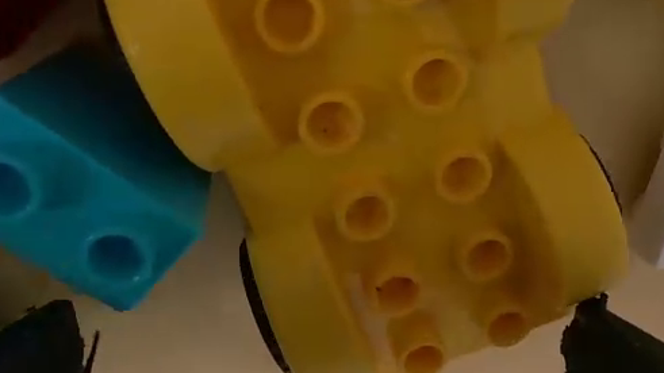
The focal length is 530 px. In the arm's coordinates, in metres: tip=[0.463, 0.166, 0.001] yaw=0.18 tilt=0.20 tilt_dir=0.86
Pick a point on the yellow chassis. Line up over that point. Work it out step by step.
Yellow chassis: pixel (396, 131)
Where the gripper would land: (322, 334)
Error right in the image ≈ 0.010 m
Error up in the image ≈ 0.040 m
Image right, in the arm's axes = (cos(yaw), sin(yaw)) = (cos(0.18), sin(0.18)) = (0.984, 0.179)
Image up, in the arm's axes = (-sin(yaw), cos(yaw)) = (-0.179, 0.984)
Move = error right × image right + error up × image up = 0.010 × (0.984, 0.179) + 0.040 × (-0.179, 0.984) = (0.003, 0.041) m
Goal = tip + move = (0.463, 0.166) + (0.003, 0.041) = (0.466, 0.207) m
Length of the move = √(0.003² + 0.041²) = 0.041 m
Lined up before moving (within 0.02 m)? 0.041 ≥ 0.02, so no
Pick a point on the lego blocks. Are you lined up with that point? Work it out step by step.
Lego blocks: pixel (383, 31)
Where the gripper would land: (322, 334)
Error right in the image ≈ 0.007 m
Error up in the image ≈ 0.055 m
Image right, in the arm's axes = (cos(yaw), sin(yaw)) = (cos(0.18), sin(0.18)) = (0.984, 0.179)
Image up, in the arm's axes = (-sin(yaw), cos(yaw)) = (-0.179, 0.984)
Move = error right × image right + error up × image up = 0.007 × (0.984, 0.179) + 0.055 × (-0.179, 0.984) = (-0.003, 0.055) m
Goal = tip + move = (0.463, 0.166) + (-0.003, 0.055) = (0.460, 0.221) m
Length of the move = √((-0.003)² + 0.055²) = 0.055 m
Lined up (within 0.02 m)? 0.055 ≥ 0.02, so no
